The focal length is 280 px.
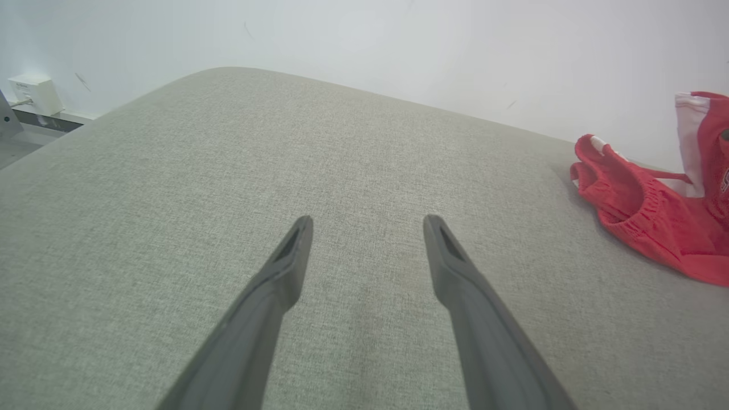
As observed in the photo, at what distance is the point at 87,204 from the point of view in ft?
0.636

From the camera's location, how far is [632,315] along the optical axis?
0.665ft

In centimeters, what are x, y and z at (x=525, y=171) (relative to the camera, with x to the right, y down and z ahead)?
(18.2, -5.4, 31.4)

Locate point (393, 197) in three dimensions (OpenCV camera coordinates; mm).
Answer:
(24, -18, 241)

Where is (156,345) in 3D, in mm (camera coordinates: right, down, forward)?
(-115, 70, 146)

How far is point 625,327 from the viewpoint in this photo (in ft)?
0.641

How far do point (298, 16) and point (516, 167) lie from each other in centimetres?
52.0

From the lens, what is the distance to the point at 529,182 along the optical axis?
29.5 cm

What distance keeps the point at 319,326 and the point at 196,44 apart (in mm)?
705

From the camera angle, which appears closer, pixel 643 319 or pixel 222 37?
pixel 643 319

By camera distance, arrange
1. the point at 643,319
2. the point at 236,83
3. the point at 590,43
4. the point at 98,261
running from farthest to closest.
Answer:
the point at 590,43 → the point at 236,83 → the point at 643,319 → the point at 98,261

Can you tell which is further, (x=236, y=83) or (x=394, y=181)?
(x=236, y=83)

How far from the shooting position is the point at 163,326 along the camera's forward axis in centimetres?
15.2

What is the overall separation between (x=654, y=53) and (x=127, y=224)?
87.8 cm

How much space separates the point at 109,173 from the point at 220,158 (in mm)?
86

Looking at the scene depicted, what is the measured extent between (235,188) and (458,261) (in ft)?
0.645

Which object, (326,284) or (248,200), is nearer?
(326,284)

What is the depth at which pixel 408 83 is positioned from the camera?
1.983ft

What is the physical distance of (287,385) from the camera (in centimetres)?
14.6

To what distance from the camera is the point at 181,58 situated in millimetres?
608

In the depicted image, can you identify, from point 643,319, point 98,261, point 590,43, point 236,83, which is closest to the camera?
point 98,261

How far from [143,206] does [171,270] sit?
0.065 m

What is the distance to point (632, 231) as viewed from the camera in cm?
22.7
